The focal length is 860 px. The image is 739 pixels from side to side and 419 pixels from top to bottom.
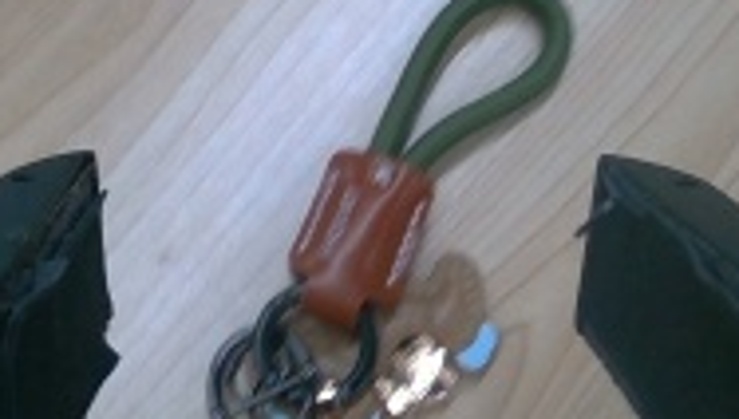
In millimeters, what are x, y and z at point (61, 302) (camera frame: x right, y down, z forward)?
(-33, 10, 88)

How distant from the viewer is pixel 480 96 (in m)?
0.220

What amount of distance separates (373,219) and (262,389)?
0.045 meters

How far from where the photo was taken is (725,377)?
0.085m

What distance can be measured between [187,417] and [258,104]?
0.258ft

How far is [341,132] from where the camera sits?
215 mm

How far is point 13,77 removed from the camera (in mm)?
214

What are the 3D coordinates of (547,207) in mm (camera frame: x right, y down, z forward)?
(42, 0, 213)

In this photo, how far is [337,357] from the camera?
0.190 meters

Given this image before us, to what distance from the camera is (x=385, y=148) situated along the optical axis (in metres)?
0.206

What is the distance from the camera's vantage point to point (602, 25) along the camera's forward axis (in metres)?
0.227

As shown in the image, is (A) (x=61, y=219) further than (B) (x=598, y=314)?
No

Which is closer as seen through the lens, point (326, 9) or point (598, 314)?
point (598, 314)

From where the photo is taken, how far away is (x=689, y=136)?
0.721 ft

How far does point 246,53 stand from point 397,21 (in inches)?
1.56

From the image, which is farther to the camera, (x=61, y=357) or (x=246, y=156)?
(x=246, y=156)
